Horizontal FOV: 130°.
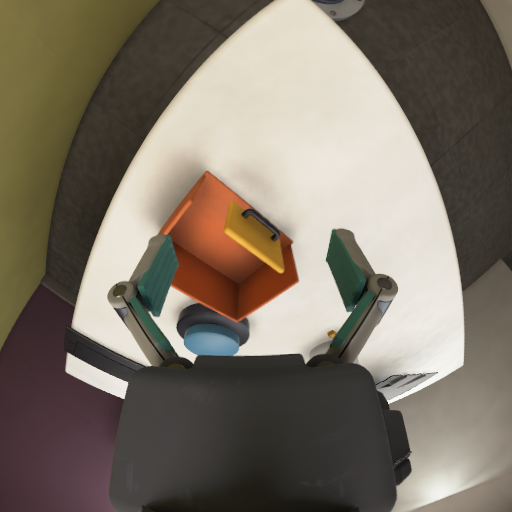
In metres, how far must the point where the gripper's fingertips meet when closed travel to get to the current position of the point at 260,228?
0.072

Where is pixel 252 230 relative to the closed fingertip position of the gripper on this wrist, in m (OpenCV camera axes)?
(0.000, -0.016, 0.054)

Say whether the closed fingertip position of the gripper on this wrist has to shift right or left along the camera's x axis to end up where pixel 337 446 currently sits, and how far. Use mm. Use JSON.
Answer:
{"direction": "right", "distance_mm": 21}

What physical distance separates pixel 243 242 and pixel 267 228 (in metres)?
0.037

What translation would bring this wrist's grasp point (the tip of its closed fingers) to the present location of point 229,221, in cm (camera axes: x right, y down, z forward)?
(-1.7, -2.1, 3.4)

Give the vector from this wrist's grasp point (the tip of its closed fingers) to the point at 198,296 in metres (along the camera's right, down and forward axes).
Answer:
(-0.060, 0.050, 0.102)

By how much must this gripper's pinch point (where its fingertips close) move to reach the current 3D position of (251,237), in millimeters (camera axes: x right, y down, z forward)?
(-1, -9, 44)

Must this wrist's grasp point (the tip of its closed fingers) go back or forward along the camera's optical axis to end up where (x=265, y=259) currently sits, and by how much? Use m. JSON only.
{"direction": "forward", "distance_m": 0.044}

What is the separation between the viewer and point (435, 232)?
10.22 inches

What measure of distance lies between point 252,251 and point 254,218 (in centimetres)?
4.7

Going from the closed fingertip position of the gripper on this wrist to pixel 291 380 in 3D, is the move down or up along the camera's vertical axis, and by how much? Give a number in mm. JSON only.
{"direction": "down", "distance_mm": 37}

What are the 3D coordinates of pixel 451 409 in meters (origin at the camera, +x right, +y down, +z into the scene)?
(1.646, 1.292, 1.066)

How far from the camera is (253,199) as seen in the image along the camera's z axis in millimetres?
234

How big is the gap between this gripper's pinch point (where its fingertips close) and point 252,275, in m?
0.157

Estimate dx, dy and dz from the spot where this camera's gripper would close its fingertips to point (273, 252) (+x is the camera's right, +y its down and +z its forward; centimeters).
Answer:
(1.8, 0.3, 5.8)

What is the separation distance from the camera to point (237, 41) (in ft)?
0.434

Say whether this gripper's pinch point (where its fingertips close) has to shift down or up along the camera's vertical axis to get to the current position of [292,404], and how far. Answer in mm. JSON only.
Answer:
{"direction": "down", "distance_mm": 41}

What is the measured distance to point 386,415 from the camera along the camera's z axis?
17.76 inches

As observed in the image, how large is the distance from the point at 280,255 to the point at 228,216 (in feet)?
0.194

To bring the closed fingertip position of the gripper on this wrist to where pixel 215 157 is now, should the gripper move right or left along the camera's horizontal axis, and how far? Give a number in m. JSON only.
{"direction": "left", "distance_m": 0.037}
